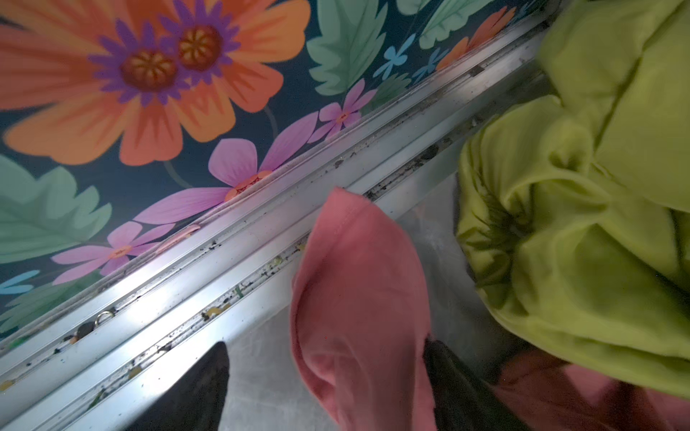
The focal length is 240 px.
1. To push the wallpaper located at x=161, y=101 aside, should the gripper travel along the right or left part of the frame?
Options: left | right
left
2. For 'the gripper does not have the wallpaper located at x=161, y=101 on its ___ side' to be inaccurate in the camera view, which word goes in the blank, left or right?
Options: right | left
left
3. If the gripper is at the image centre, which way, right or left, must it move in the image to get away from the olive-green cloth located at x=573, y=226?
Options: right | left
left
